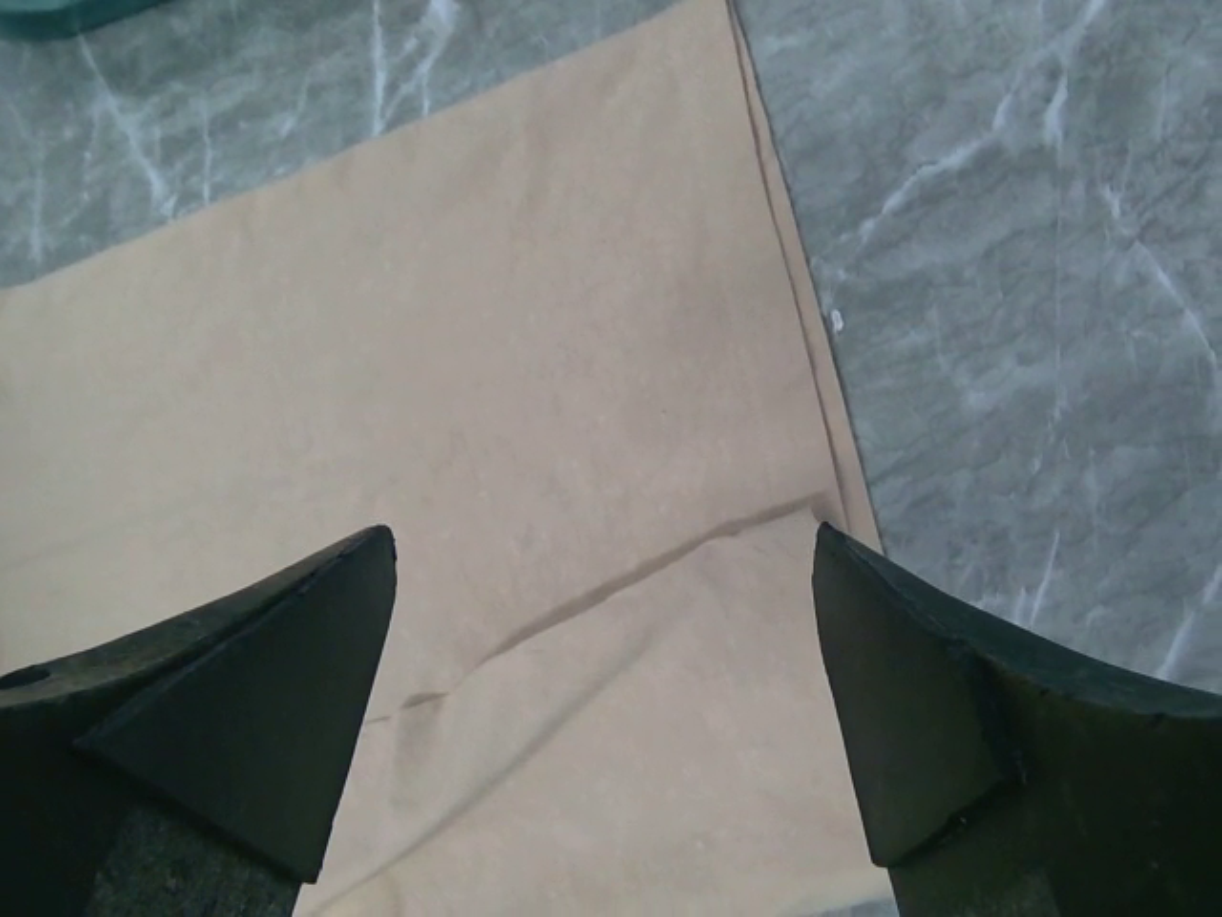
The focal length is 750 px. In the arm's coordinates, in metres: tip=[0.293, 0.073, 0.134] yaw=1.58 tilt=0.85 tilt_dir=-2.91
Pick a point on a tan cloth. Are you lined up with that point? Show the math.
Tan cloth: at (503, 335)
Where the gripper would land, going straight down: (696, 489)
Offset right in the image ≈ -0.072 m
Offset up in the image ≈ 0.056 m
Image right, in the arm's axes = (cos(yaw), sin(yaw)) = (cos(1.58), sin(1.58)) = (-0.009, 1.000)
Image up, in the arm's axes = (-sin(yaw), cos(yaw)) = (-1.000, -0.009)
Move = offset right * image right + offset up * image up = -0.072 * (-0.009, 1.000) + 0.056 * (-1.000, -0.009) = (-0.055, -0.073) m
Target = tip + move = (0.293, 0.073) + (-0.055, -0.073) = (0.238, 0.000) m
Length of the move = sqrt((-0.055)^2 + (-0.073)^2) = 0.091 m
Lined up (within 0.02 m)? 0.091 >= 0.02, so no
